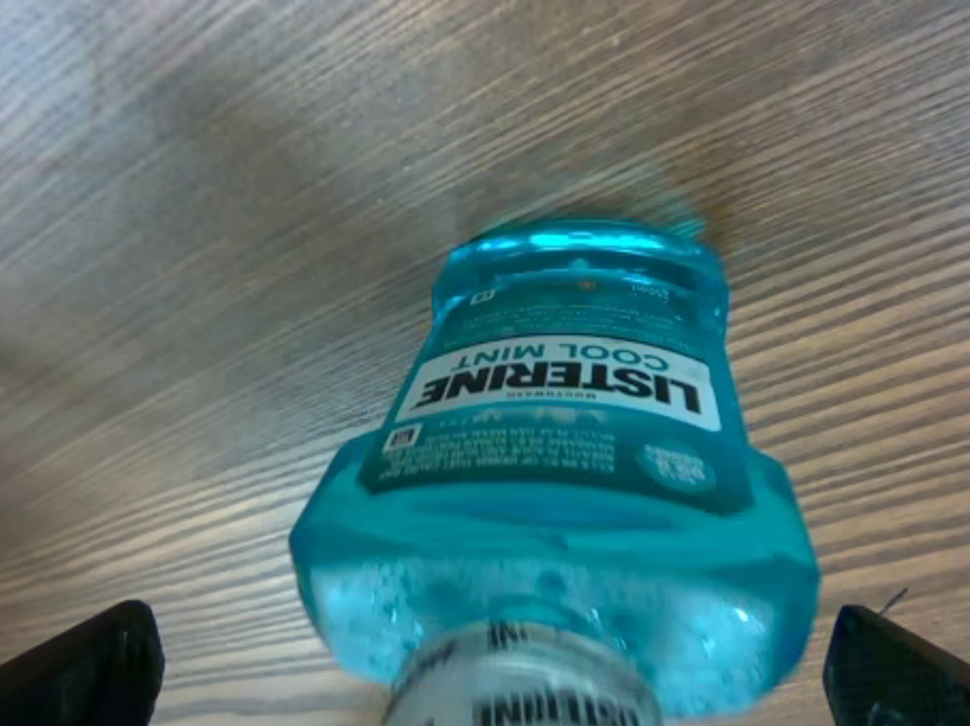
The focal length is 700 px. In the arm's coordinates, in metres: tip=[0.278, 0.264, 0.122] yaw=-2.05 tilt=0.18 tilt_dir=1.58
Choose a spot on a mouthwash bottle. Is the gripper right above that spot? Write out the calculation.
Mouthwash bottle: at (554, 554)
Going straight down, the gripper lands at: (564, 286)
Gap right in the picture ≈ 0.008 m
Gap up in the picture ≈ 0.017 m, after correcting for the viewing angle (in raw pixels, the point is below the landing spot)
Picture right, in the arm's axes = (cos(yaw), sin(yaw)) = (cos(-2.05), sin(-2.05)) = (-0.461, -0.887)
Picture up, in the arm's axes = (-sin(yaw), cos(yaw)) = (0.887, -0.461)
Move = gap right × picture right + gap up × picture up = 0.008 × (-0.461, -0.887) + 0.017 × (0.887, -0.461) = (0.011, -0.015) m
Goal = tip + move = (0.278, 0.264) + (0.011, -0.015) = (0.289, 0.249) m
Distance to move = √(0.011² + (-0.015)²) = 0.019 m
Lined up (within 0.02 m)? 0.019 < 0.02, so yes
